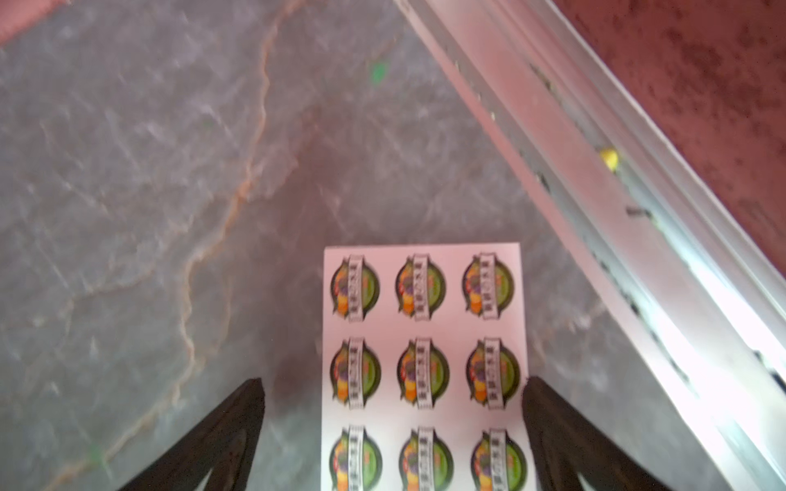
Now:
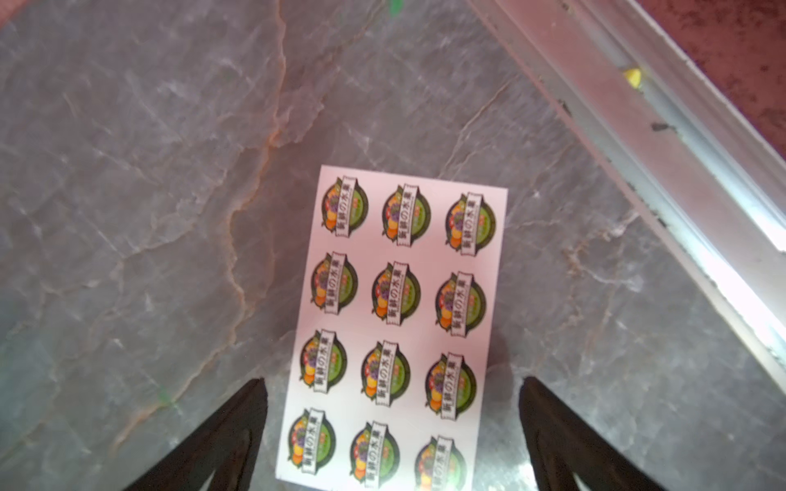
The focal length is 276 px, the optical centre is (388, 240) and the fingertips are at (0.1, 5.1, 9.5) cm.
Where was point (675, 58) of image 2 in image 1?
[654, 141]
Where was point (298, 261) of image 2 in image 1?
[254, 318]
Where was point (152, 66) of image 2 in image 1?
[133, 106]
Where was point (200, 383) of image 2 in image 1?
[135, 443]
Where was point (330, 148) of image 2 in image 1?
[300, 206]
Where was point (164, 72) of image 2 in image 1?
[144, 113]
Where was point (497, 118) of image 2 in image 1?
[469, 193]
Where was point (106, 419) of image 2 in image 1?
[29, 473]
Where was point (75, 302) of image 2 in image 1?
[18, 339]
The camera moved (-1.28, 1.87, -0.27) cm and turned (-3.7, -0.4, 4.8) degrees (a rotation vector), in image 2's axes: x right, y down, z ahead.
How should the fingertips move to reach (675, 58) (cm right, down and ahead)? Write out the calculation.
Same point in image 1: (654, 141)
Lens distortion: small, but non-square pixels can throw off triangulation
Depth ≈ 13.0 cm
Right of the camera ≈ 13.6 cm
Down from the camera ≈ -8.0 cm
From the fingertips = (right, down, depth) - fingertips = (13.6, -8.0, 13.0) - (0.1, 5.1, 9.5) = (13.5, -13.1, 3.5) cm
Between the fingers? no
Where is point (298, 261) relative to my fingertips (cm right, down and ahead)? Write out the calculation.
Same point in image 1: (254, 318)
Lens distortion: small
With the camera's turn undone = (254, 318) rotated by (3.7, 0.4, -4.8) degrees = (265, 309)
Disparity in y = 309 - 261 = 48 px
Pixels from centre = 309 - 240 = 69 px
Depth = (focal length · move down - pixels from centre · move ahead) / disparity = (276 · 1.87 - 69 · (-0.27)) / 48 = (516.12 - (-18.63)) / 48 = 534.75 / 48 = 11.1 cm
Right of the camera = (x - centre x) · depth / focal length = (298 - 388) · 11.1 / 276 = -3.6 cm
Down from the camera = (y - centre y) · depth / focal length = (261 - 240) · 11.1 / 276 = 0.8 cm
From the fingertips = (right, down, depth) - fingertips = (-3.6, 0.8, 11.1) - (0.1, 5.1, 9.5) = (-3.7, -4.3, 1.6) cm
Between the fingers? no
